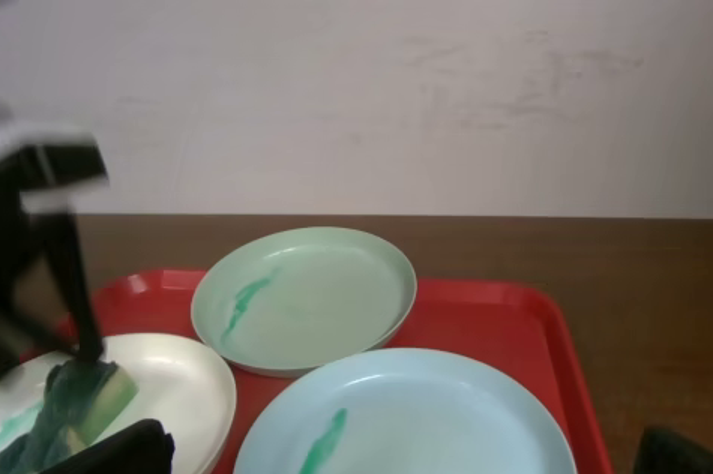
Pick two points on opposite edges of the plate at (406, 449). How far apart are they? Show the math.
Actual size ≈ 18.8 cm
Opposite edges: (243, 444), (568, 444)
Size in the image = 568 - 243 = 325 px
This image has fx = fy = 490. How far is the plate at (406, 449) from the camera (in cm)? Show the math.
Depth = focal length · actual size / size in the image = 490 · 18.8 / 325 = 28.3 cm
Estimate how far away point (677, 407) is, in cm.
33.2
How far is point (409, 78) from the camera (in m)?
0.541
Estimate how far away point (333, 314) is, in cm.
41.5
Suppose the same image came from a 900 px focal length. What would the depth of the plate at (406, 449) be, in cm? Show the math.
Depth = focal length · actual size / size in the image = 900 · 18.8 / 325 = 52.1 cm
